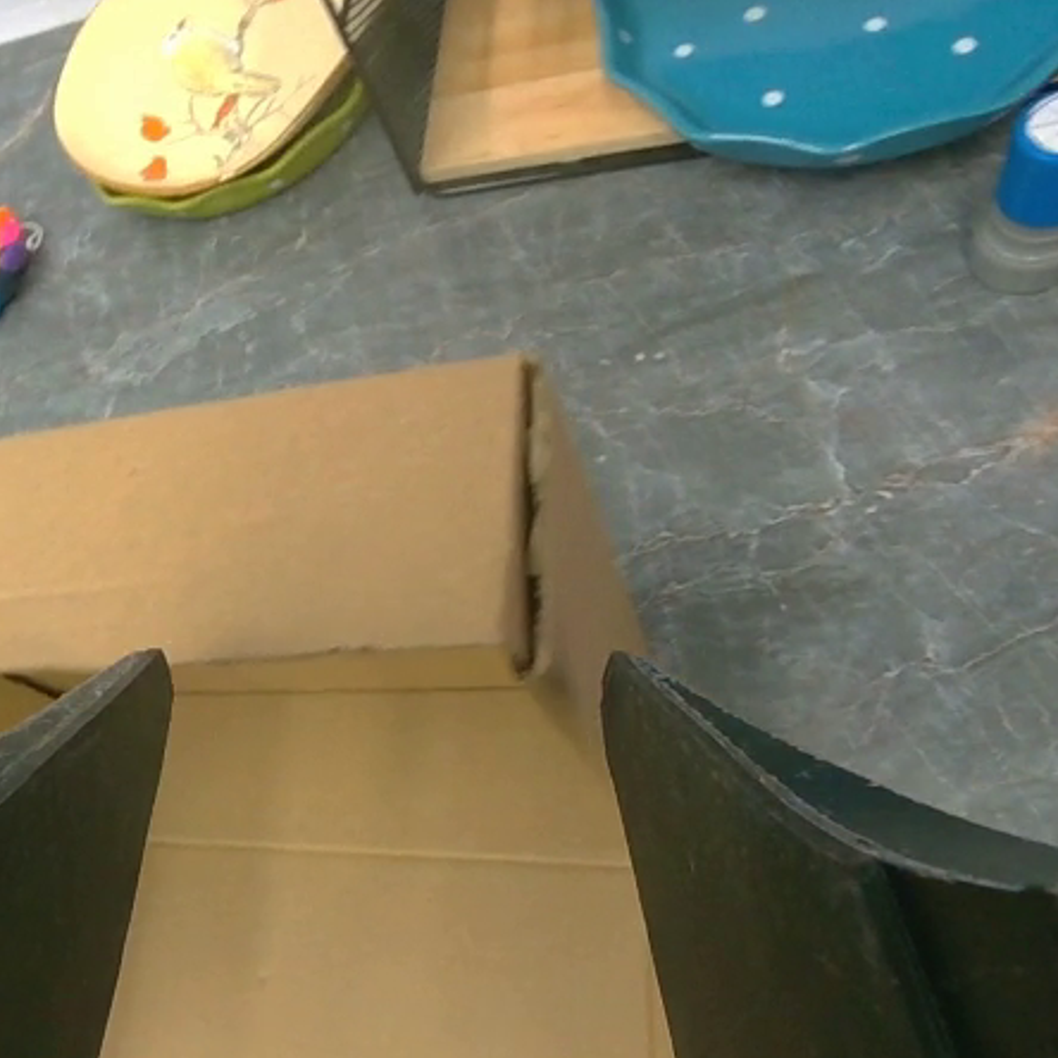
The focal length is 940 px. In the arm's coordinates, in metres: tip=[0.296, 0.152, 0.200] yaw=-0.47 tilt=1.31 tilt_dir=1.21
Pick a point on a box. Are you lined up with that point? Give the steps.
Box: at (387, 916)
Spot straight below the gripper: (601, 822)
Error right in the image ~ -0.076 m
Error up in the image ~ -0.027 m
Image right, in the arm's axes = (cos(yaw), sin(yaw)) = (cos(-0.47), sin(-0.47)) = (0.892, -0.453)
Image up, in the arm's axes = (-sin(yaw), cos(yaw)) = (0.453, 0.892)
Move = error right * image right + error up * image up = -0.076 * (0.892, -0.453) + (-0.027) * (0.453, 0.892) = (-0.080, 0.010) m
Goal = tip + move = (0.296, 0.152) + (-0.080, 0.010) = (0.216, 0.162) m
Length of the move = sqrt((-0.080)**2 + 0.010**2) = 0.081 m
Lined up (within 0.02 m)? 0.081 >= 0.02, so no
